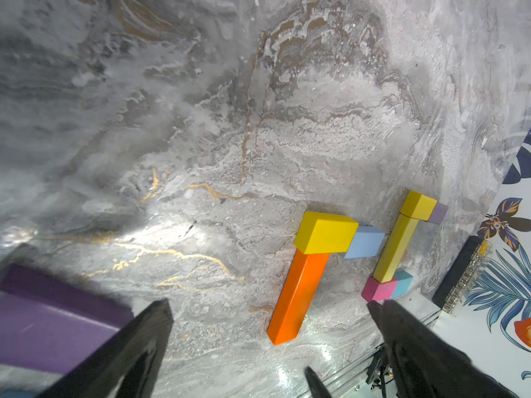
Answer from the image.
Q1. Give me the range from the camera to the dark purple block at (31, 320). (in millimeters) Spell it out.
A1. ninety-three millimetres

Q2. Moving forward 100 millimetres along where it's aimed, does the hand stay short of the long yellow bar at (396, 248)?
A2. yes

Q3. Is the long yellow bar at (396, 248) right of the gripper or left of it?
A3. right

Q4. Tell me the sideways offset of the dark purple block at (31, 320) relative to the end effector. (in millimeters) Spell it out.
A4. one hundred two millimetres to the left

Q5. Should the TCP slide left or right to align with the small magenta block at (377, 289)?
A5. right

